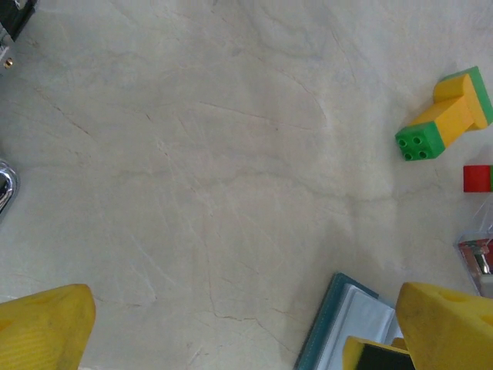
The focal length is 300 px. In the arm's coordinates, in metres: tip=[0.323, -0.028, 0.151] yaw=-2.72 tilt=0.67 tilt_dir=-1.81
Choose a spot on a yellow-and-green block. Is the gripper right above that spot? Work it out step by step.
Yellow-and-green block: pixel (461, 108)
Going straight down, the gripper lands at: (159, 246)
Gap right in the picture ≈ 0.292 m
Gap up in the picture ≈ 0.126 m
Picture right, in the arm's axes = (cos(yaw), sin(yaw)) = (cos(-2.72), sin(-2.72)) = (-0.912, -0.409)
Picture up, in the arm's axes = (-sin(yaw), cos(yaw)) = (0.409, -0.912)
Move = gap right × picture right + gap up × picture up = 0.292 × (-0.912, -0.409) + 0.126 × (0.409, -0.912) = (-0.215, -0.234) m
Target = tip + move = (0.323, -0.028) + (-0.215, -0.234) = (0.108, -0.262) m
Length of the move = √((-0.215)² + (-0.234)²) = 0.318 m
Lined up (within 0.02 m)? 0.318 ≥ 0.02, so no
